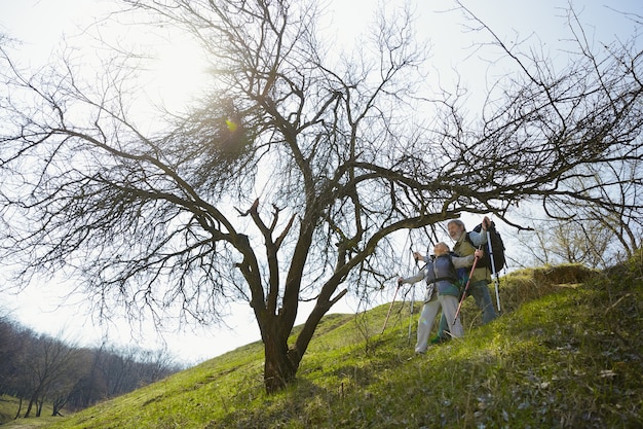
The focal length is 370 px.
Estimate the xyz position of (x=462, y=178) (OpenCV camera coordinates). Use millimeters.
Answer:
(1885, -480, 4996)

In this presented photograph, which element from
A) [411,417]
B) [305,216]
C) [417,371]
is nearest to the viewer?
[411,417]

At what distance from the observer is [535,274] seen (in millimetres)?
8883

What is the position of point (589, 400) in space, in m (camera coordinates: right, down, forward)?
(2.09, 1.45, 2.92)

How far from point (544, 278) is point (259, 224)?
6587 mm

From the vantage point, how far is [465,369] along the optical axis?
13.2 feet

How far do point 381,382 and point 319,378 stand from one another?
241 cm

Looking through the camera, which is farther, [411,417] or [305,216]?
[305,216]

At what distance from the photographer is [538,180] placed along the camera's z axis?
4.86 meters

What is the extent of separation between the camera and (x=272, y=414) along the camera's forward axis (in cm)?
538

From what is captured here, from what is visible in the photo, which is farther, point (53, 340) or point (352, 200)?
point (53, 340)

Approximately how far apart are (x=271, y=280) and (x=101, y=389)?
86006mm

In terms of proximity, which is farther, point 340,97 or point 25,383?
point 25,383

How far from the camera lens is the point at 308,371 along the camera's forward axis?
27.3 ft

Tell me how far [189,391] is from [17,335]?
249 ft

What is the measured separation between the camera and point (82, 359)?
216 ft

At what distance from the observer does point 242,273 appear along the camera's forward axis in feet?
25.2

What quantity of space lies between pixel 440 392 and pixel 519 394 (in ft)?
2.61

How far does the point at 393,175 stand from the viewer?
5.78 metres

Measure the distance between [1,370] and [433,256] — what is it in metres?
80.6

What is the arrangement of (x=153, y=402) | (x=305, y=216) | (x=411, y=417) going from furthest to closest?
(x=153, y=402)
(x=305, y=216)
(x=411, y=417)

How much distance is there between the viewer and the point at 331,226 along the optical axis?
23.9 feet

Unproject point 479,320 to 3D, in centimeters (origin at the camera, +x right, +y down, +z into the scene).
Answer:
(343, 230, 813)
